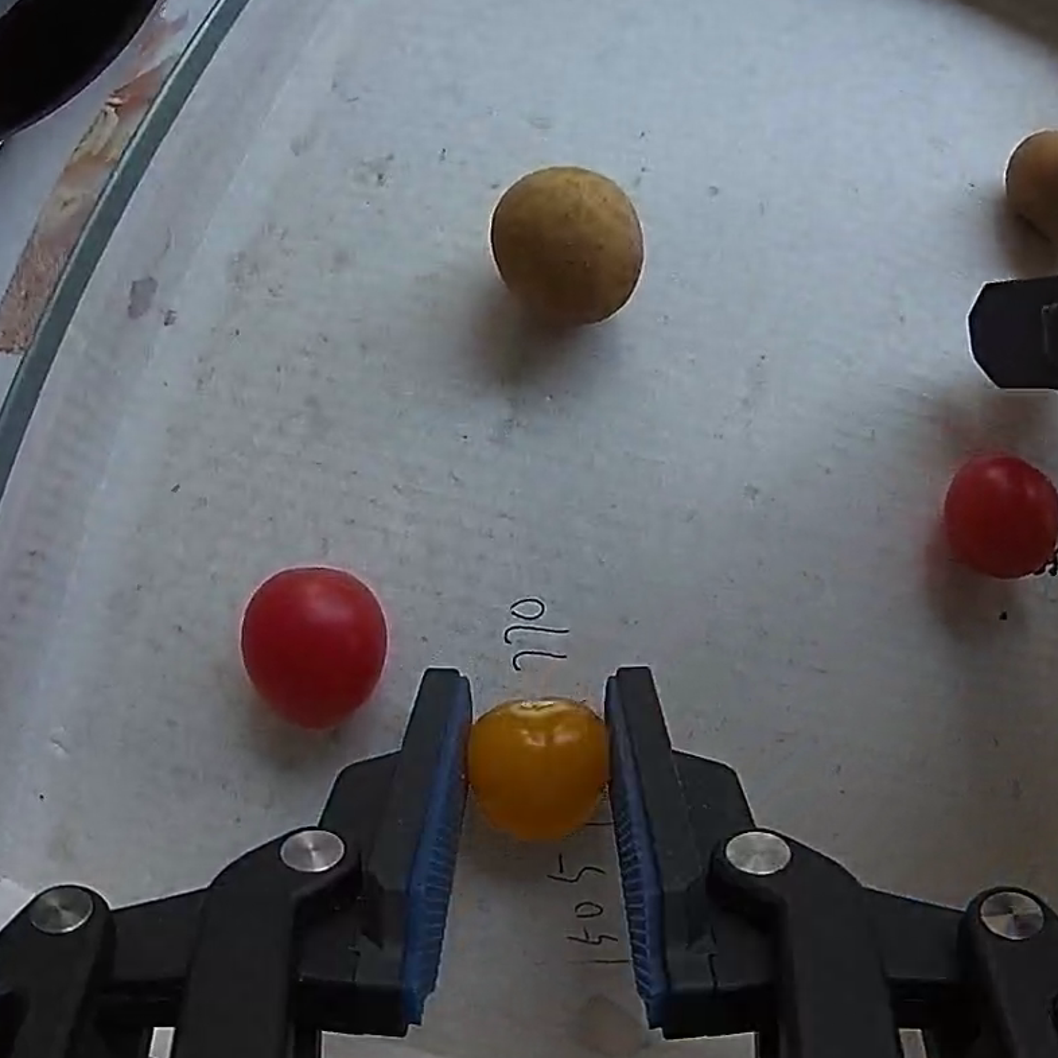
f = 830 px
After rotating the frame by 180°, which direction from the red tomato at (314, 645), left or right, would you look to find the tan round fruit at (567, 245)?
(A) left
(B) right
(A)
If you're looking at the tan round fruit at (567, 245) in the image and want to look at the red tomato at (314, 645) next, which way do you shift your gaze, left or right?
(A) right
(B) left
(B)
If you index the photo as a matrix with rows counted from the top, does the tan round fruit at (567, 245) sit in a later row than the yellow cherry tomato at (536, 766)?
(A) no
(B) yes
(A)
